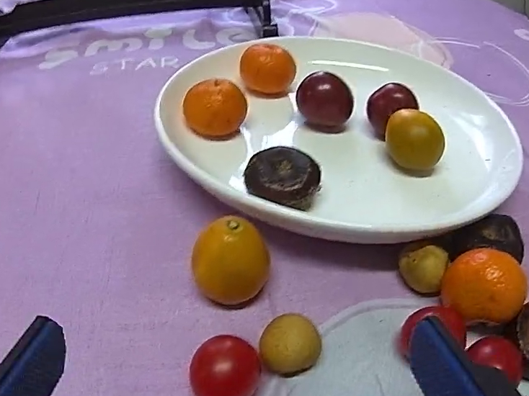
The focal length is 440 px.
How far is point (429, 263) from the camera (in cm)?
20.4
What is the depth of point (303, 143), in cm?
30.4
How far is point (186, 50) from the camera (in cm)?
43.1
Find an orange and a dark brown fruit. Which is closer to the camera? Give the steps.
Orange: pixel (485, 281), depth: about 17.4 cm
Dark brown fruit: pixel (280, 173), depth: about 24.2 cm
Comparison: 17.4 < 24.2
Closer: orange
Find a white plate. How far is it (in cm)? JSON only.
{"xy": [365, 203], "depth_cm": 25.4}
